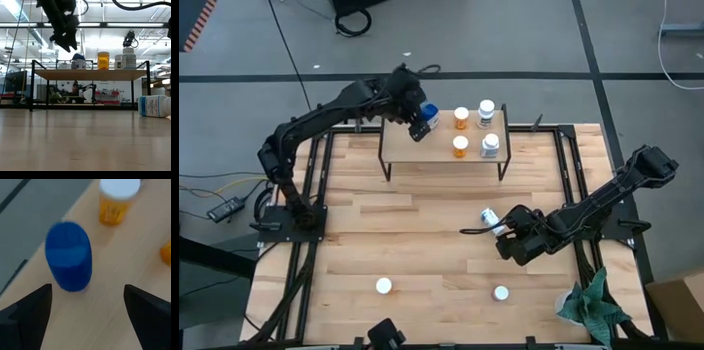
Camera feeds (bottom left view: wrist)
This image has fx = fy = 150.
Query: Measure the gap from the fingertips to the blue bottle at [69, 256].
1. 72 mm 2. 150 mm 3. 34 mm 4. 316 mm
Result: 3
